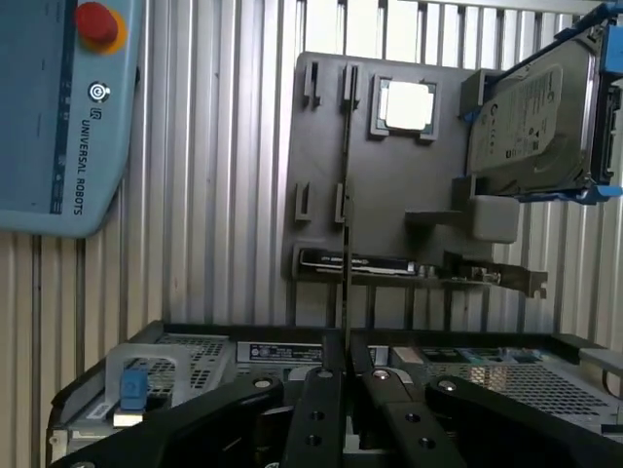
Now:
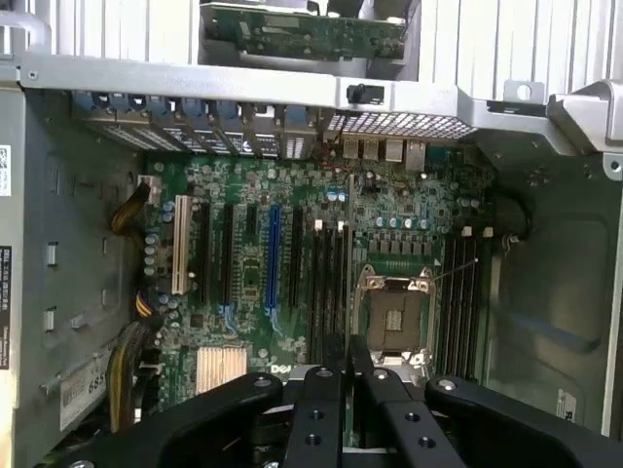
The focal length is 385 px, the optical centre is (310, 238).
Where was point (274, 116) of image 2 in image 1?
hidden
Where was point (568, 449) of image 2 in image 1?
on the gripper
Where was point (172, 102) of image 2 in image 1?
hidden
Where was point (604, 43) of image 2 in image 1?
out of view
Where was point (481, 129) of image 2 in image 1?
hidden
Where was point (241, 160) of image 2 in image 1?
hidden
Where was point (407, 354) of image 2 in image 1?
out of view
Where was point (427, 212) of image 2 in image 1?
hidden
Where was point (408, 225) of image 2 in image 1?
hidden
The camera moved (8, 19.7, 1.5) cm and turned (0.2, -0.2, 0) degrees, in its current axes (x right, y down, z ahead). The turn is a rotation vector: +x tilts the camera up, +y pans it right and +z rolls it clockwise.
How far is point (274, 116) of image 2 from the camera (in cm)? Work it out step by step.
Same point in image 1: hidden, so can't triangulate
Depth ≈ 23.0 cm
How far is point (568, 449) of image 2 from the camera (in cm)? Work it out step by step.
Same point in image 1: it moves with the camera, so can't triangulate
Depth ≈ 7.3 cm
